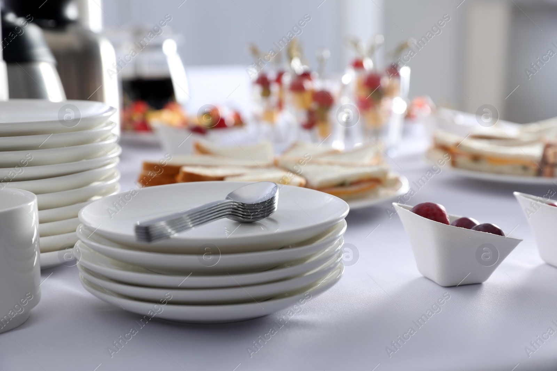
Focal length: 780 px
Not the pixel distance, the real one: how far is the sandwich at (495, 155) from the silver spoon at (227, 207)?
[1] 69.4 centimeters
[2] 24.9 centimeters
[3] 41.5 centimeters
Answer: 3
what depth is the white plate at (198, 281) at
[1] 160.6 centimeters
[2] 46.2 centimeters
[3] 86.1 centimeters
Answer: 2
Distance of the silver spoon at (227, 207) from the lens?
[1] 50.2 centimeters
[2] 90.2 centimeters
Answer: 1
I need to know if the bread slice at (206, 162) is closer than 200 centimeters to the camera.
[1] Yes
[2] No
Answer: 1
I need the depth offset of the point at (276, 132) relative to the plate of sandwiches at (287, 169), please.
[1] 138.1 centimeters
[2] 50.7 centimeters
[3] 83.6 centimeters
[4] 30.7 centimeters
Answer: 4
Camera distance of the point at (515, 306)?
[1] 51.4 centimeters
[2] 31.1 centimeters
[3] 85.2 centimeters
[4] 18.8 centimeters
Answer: 1
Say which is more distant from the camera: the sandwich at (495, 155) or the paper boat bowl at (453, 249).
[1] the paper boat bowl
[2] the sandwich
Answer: 2
